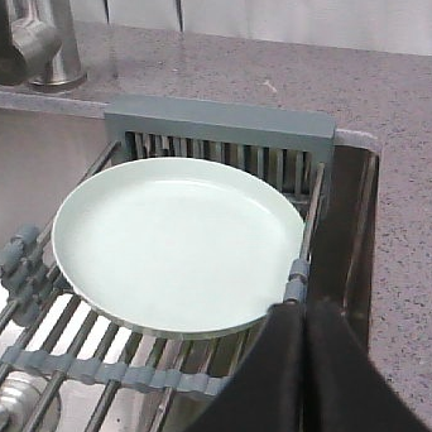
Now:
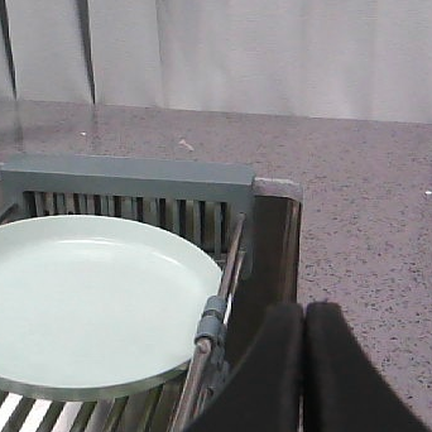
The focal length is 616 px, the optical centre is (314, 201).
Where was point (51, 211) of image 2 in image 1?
[149, 149]
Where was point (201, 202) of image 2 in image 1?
[284, 150]
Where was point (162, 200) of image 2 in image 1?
[248, 146]
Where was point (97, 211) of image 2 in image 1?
[189, 152]
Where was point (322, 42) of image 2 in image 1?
out of view
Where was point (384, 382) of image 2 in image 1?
on the gripper
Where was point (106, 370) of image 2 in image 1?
[205, 313]
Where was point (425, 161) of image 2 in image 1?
out of view
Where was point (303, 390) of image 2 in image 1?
on the gripper
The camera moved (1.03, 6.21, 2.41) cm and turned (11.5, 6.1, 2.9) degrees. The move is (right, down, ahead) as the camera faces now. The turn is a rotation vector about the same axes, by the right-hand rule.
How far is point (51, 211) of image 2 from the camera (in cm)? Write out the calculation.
In image 1: (149, 149)
Lens distortion: small
With the camera's turn undone = (149, 149) rotated by (-11.5, -6.1, -2.9) degrees = (76, 284)
Shift in y = 284 - 211 = 73 px
Pixels from centre = 284 - 201 = 83 px
Depth = (focal length · move down - pixels from centre · move ahead) / shift = (616 · 6.21 - 83 · 2.41) / 73 = (3825.36 - 200.03) / 73 = 3625.33 / 73 = 49.7 cm
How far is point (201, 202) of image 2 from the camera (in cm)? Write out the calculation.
In image 1: (284, 150)
Lens distortion: small
With the camera's turn undone = (284, 150) rotated by (-11.5, -6.1, -2.9) degrees = (218, 278)
Shift in y = 278 - 202 = 76 px
Pixels from centre = 278 - 201 = 77 px
Depth = (focal length · move down - pixels from centre · move ahead) / shift = (616 · 6.21 - 77 · 2.41) / 76 = (3825.36 - 185.57) / 76 = 3639.79 / 76 = 47.9 cm
